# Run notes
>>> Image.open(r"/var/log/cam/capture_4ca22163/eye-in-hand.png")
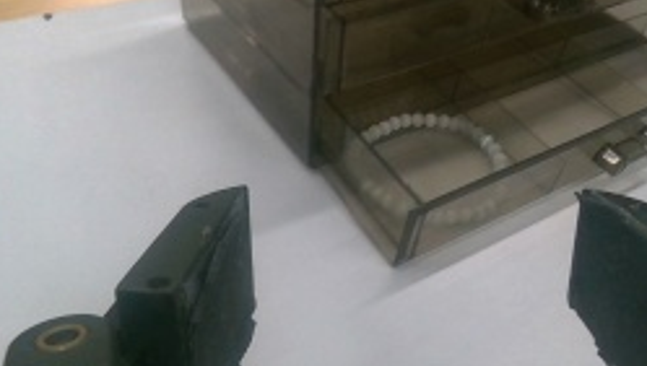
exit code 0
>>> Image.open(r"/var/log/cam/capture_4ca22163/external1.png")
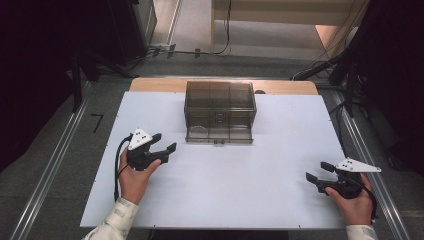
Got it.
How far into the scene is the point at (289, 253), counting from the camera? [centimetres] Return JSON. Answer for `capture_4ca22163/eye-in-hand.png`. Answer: {"value_cm": 20.3}
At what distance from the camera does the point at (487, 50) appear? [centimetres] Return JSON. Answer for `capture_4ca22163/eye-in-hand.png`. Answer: {"value_cm": 24.2}
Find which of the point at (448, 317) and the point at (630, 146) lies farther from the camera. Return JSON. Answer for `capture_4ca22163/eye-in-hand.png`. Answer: {"value": "point at (630, 146)"}
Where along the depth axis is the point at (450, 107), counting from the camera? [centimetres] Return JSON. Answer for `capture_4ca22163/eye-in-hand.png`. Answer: {"value_cm": 26.0}
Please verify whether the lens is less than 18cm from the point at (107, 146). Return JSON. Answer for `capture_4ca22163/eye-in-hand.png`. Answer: {"value": false}
